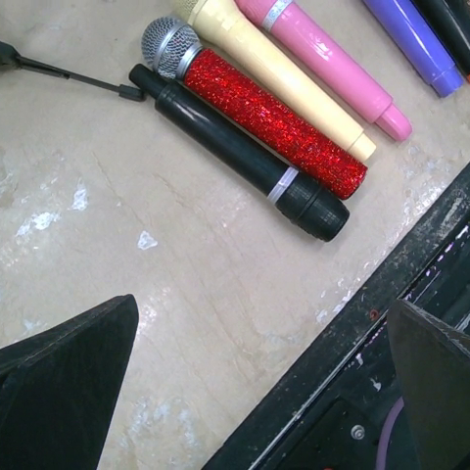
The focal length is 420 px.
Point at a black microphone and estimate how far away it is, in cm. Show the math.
Pixel: (306, 203)
Edges: (130, 71), (340, 229)
Apparent size = sqrt((340 - 130)^2 + (229 - 71)^2) = 263 px
Actual size: about 23.4 cm
Distance = focal length * actual size / apparent size = 420 * 23.4 / 263 = 37.4 cm
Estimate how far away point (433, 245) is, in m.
0.432
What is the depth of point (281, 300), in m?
0.404
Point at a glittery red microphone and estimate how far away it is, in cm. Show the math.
Pixel: (186, 63)
Edges: (146, 31), (362, 179)
Apparent size = sqrt((362 - 146)^2 + (179 - 31)^2) = 262 px
Actual size: about 22.7 cm
Distance = focal length * actual size / apparent size = 420 * 22.7 / 262 = 36.4 cm
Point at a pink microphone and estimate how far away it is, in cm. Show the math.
Pixel: (287, 24)
Edges: (317, 74), (340, 47)
Apparent size = sqrt((340 - 317)^2 + (74 - 47)^2) = 35 px
Actual size: about 3.2 cm
Distance = focal length * actual size / apparent size = 420 * 3.2 / 35 = 38.4 cm
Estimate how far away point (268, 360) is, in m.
0.399
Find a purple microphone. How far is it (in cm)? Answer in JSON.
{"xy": [405, 24], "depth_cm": 40.9}
